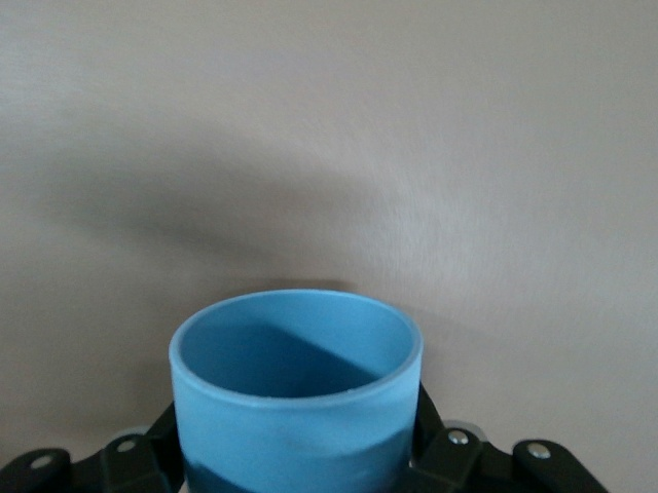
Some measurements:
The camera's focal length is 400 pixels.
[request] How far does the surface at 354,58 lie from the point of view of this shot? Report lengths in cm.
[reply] roughly 17 cm
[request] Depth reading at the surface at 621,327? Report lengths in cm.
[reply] roughly 18 cm
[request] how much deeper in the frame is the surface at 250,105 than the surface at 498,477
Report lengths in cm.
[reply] roughly 7 cm
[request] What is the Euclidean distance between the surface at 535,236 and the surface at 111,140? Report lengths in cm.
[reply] roughly 19 cm
